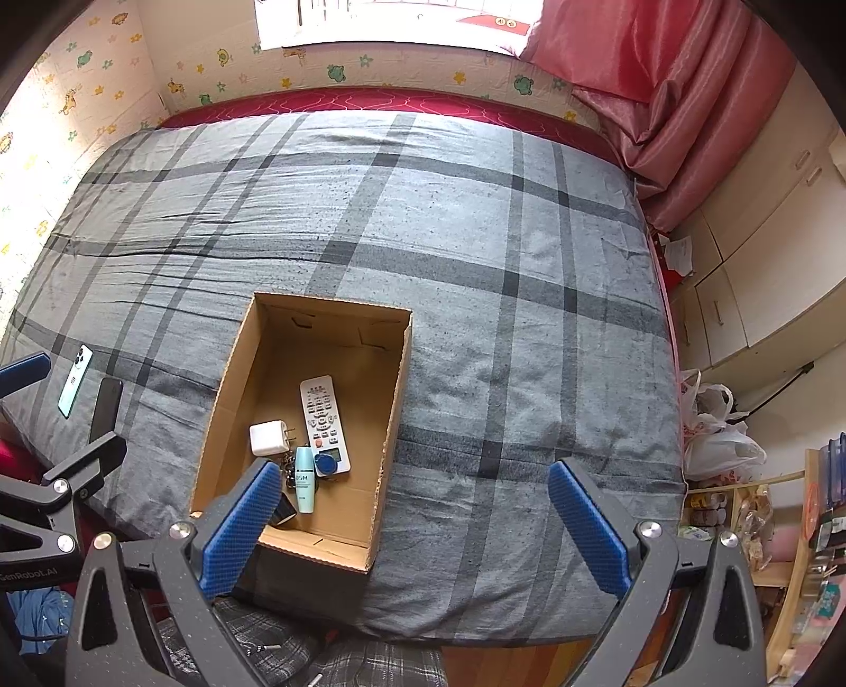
To be horizontally centred in the photo, the cardboard box at pixel column 289, row 340 would need to move right.
Toward the cardboard box at pixel column 289, row 340, the white remote at pixel column 324, row 430 needs a camera-frame move of 7 cm left, 12 cm up and 6 cm forward.
